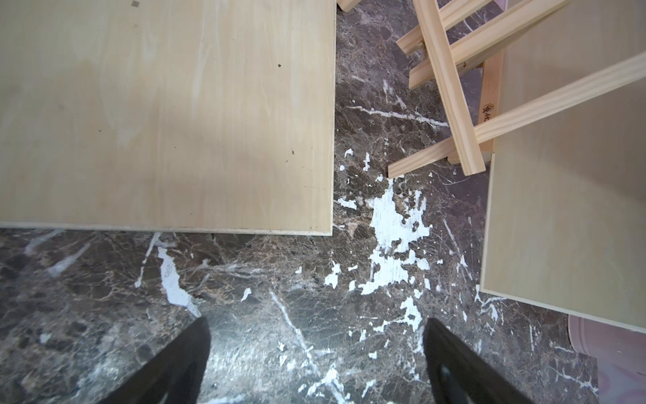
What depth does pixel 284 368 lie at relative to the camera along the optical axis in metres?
0.19

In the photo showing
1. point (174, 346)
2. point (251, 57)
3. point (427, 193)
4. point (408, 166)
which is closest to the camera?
point (174, 346)

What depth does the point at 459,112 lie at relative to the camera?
0.19 meters

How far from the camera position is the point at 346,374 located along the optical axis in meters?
0.21

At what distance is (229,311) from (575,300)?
31.7 cm

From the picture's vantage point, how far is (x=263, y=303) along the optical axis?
18.7 cm

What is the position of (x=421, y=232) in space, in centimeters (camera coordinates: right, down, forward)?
(12.9, 3.6, 27.8)

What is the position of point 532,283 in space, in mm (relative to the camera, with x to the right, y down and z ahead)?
(217, 77, 226)

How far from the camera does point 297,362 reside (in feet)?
0.64

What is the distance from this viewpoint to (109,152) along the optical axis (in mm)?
146

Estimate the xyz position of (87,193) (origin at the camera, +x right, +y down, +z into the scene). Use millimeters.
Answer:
(-141, -5, 139)

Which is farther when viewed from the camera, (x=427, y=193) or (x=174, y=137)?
(x=427, y=193)

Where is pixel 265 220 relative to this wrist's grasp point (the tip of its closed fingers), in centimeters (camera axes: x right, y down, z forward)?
(-4.2, -3.6, 9.1)

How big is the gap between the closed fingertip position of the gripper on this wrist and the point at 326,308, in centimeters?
12.4

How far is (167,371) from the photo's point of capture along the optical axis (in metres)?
0.07

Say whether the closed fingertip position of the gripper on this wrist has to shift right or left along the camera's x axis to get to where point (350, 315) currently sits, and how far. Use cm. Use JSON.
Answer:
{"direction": "right", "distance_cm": 3.4}

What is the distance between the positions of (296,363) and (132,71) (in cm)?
24.2

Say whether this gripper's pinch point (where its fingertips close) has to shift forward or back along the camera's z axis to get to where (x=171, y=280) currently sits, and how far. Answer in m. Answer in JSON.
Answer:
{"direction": "forward", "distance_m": 0.065}

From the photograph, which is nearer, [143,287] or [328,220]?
[143,287]

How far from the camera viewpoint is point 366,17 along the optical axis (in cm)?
27.2

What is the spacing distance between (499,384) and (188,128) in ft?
0.67

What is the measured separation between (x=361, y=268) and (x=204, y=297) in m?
0.14

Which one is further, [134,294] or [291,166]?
[291,166]

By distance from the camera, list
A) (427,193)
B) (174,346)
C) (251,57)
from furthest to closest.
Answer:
(427,193), (251,57), (174,346)

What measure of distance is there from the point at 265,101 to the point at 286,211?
0.09m

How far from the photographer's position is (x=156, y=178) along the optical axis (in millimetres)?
156

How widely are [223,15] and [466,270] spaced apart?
0.39 metres
